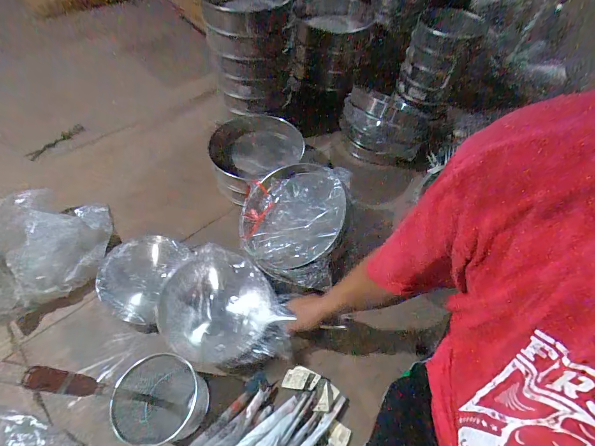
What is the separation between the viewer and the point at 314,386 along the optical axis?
0.689 meters

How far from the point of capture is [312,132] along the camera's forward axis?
3.990 ft

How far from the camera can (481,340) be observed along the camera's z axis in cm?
25.5

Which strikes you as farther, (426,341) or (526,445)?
(426,341)

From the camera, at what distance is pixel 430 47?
1.201 m

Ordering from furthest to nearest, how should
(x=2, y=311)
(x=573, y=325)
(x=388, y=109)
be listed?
(x=388, y=109), (x=2, y=311), (x=573, y=325)

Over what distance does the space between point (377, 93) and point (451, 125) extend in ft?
1.078

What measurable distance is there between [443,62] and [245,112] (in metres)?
0.865

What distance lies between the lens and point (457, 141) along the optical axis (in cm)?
127.1

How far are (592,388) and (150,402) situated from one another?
30.23 inches

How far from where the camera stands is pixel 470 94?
123.6cm

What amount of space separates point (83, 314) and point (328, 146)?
0.966 m

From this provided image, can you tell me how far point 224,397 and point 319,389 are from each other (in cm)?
21.5

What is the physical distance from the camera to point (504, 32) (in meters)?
1.311

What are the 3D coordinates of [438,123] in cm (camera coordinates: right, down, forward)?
(56.4, -39.7, 122.2)

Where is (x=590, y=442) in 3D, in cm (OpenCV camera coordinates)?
(18.4, 13.8, 19.2)

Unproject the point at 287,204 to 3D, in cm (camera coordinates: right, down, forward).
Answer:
(-3.1, -5.5, 90.5)

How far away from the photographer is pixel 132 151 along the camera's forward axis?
1253 millimetres

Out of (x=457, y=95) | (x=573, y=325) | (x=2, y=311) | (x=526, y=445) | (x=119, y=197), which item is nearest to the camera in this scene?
(x=573, y=325)

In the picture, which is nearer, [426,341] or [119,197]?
[426,341]

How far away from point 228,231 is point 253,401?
539 mm

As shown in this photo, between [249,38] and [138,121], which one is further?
[138,121]

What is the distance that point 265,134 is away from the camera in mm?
1102
